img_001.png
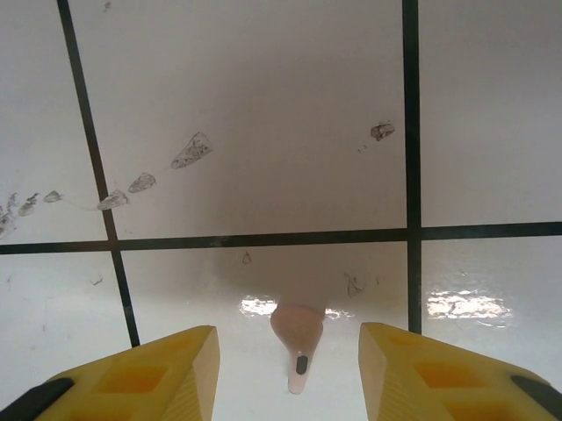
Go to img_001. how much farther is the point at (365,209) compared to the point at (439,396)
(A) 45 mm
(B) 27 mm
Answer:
A
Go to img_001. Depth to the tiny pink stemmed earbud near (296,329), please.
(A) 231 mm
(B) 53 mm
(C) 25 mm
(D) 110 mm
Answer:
D
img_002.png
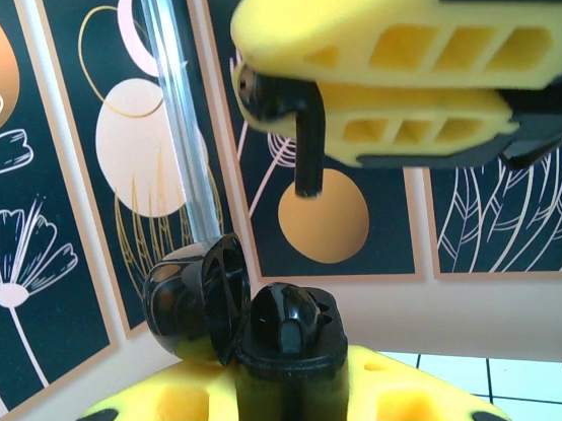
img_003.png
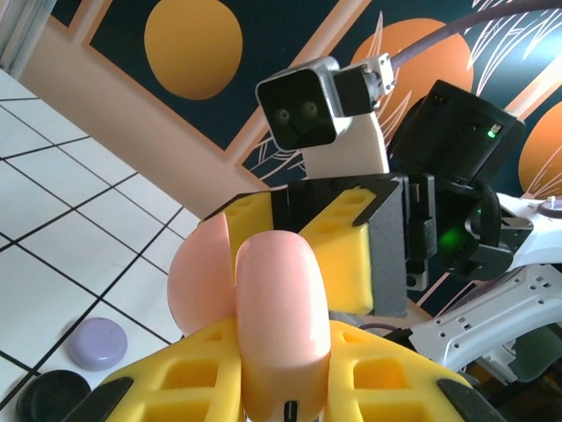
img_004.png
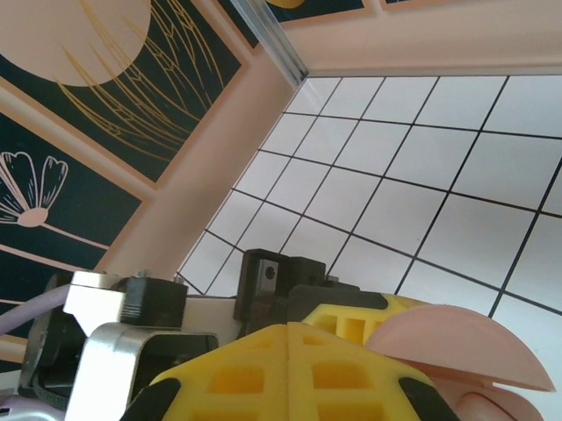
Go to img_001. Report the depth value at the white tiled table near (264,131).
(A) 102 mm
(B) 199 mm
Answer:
A
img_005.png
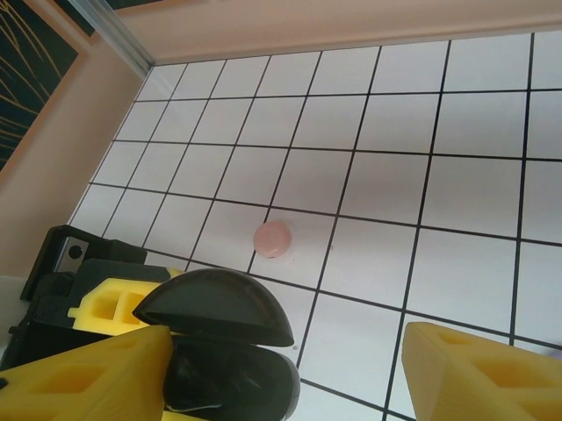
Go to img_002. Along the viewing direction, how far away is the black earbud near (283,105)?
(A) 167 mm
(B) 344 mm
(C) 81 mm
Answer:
C
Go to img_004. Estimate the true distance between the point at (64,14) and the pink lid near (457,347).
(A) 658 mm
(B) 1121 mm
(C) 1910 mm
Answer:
A
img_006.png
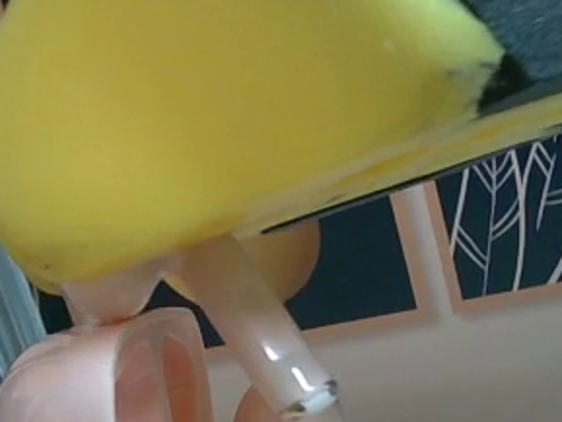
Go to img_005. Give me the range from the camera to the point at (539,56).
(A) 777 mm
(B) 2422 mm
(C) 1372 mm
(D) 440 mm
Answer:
D
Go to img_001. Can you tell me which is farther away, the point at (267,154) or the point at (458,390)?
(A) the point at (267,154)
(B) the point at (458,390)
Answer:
A
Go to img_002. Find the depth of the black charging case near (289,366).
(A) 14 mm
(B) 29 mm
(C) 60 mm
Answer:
C
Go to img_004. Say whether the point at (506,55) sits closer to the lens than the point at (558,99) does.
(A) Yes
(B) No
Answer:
B
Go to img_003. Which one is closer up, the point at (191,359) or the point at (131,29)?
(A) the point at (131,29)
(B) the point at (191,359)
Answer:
B
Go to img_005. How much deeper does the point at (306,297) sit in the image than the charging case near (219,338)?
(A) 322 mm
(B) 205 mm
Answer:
A
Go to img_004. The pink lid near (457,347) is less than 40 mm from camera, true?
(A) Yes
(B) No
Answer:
B
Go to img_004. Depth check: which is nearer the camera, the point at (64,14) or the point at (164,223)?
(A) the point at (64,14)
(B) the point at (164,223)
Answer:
A
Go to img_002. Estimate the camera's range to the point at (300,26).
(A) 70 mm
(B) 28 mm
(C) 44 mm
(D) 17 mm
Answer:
A
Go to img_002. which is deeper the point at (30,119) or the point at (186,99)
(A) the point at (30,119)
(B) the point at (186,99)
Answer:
B
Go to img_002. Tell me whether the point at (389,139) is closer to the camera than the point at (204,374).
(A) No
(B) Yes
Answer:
A
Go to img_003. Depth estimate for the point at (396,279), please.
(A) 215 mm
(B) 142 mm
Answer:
B
